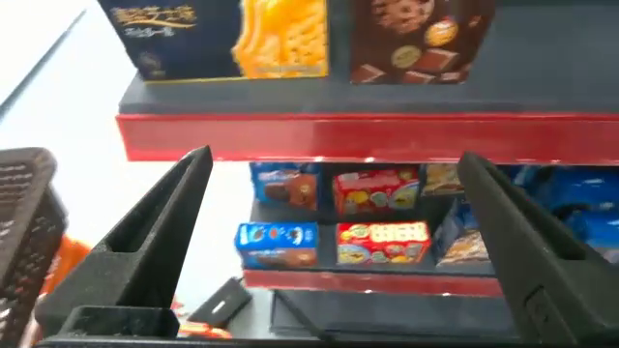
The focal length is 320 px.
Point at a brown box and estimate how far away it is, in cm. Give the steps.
Location: (421, 40)
Edge pixels: (350, 42), (481, 42)
Apparent span = 481 − 350 = 131 px
True span ≈ 9.0 cm
Depth = focal length × true span / apparent span = 320 × 9.0 / 131 = 22.0 cm
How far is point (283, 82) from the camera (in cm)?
26.4
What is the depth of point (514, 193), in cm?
9.9
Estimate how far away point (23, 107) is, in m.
1.701
